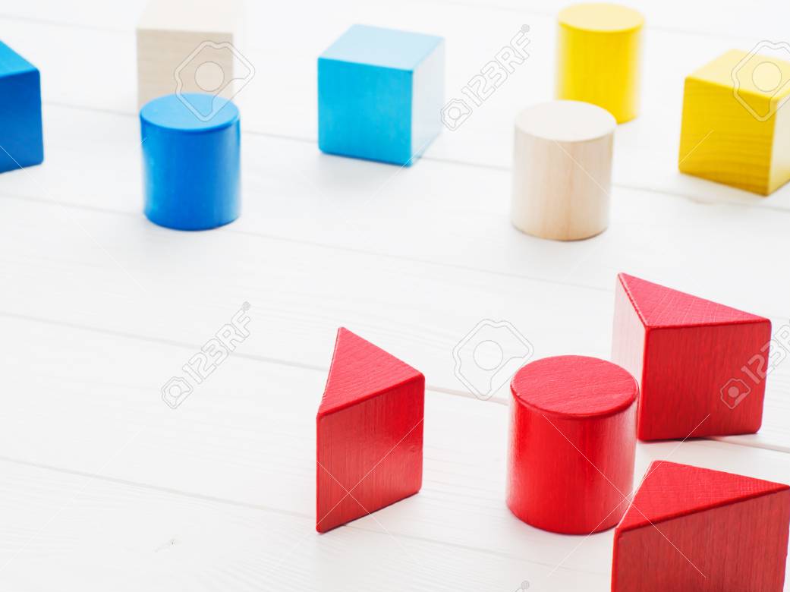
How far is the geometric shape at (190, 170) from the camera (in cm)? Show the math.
Edge pixels: (190, 93), (190, 231)
Actual size ≈ 5.2 cm
Size in the image = 231 − 93 = 138 px
Focal length ≈ 2050 px
Distance from the camera = focal length × actual size / size in the image = 2050 × 5.2 / 138 = 77.2 cm
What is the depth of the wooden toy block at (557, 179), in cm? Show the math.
Edge pixels: (563, 100), (563, 241)
Actual size ≈ 5.2 cm
Size in the image = 241 − 100 = 141 px
Distance from the camera = focal length × actual size / size in the image = 2050 × 5.2 / 141 = 75.6 cm
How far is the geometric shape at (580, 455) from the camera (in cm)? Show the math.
Edge pixels: (573, 354), (573, 535)
Actual size ≈ 5.2 cm
Size in the image = 535 − 354 = 181 px
Distance from the camera = focal length × actual size / size in the image = 2050 × 5.2 / 181 = 58.9 cm
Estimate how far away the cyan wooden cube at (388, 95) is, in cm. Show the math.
Edge pixels: (379, 26), (379, 162)
Actual size ≈ 5.5 cm
Size in the image = 162 − 26 = 136 px
Distance from the camera = focal length × actual size / size in the image = 2050 × 5.5 / 136 = 82.9 cm
